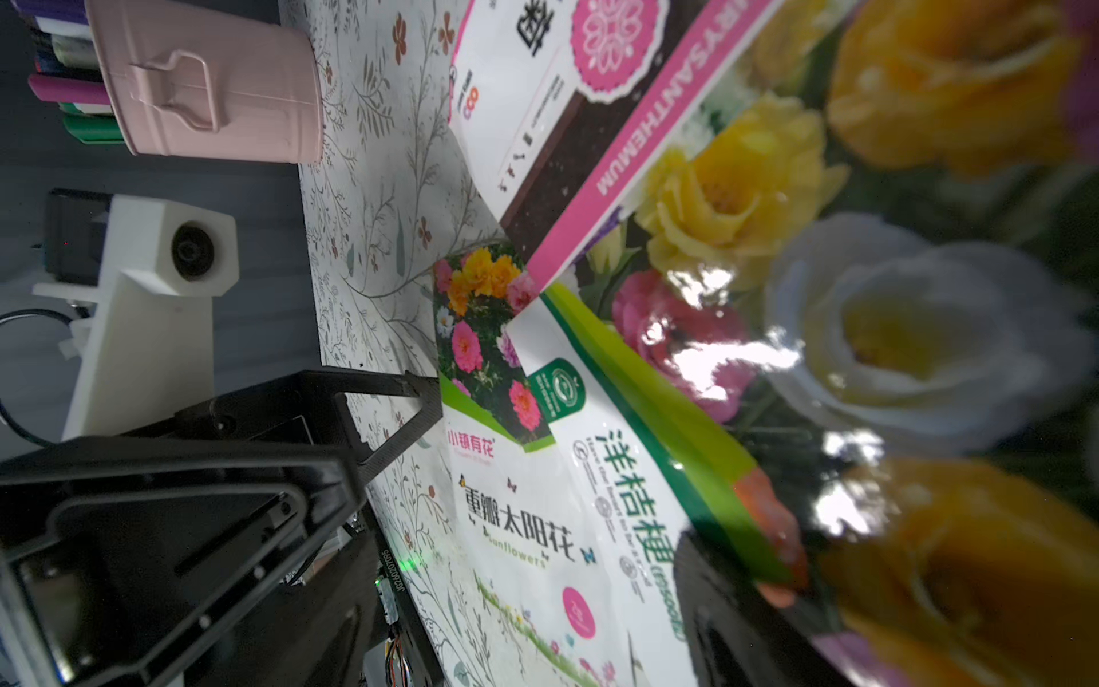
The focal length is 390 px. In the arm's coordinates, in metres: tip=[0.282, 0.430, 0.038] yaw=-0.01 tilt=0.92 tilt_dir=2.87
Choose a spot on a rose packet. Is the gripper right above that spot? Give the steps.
Rose packet: pixel (861, 310)
Where the gripper would land: (602, 513)
Error right in the image ≈ 0.047 m
Error up in the image ≈ 0.062 m
Image right, in the arm's axes = (cos(yaw), sin(yaw)) = (cos(-0.01), sin(-0.01)) = (1.000, -0.010)
Image up, in the arm's axes = (-sin(yaw), cos(yaw)) = (0.010, 1.000)
Move = error right × image right + error up × image up = 0.047 × (1.000, -0.010) + 0.062 × (0.010, 1.000) = (0.048, 0.062) m
New position = tip + move = (0.282, 0.430) + (0.048, 0.062) = (0.330, 0.492) m
Length of the move = √(0.048² + 0.062²) = 0.078 m
Lined up (within 0.02 m)? 0.078 ≥ 0.02, so no
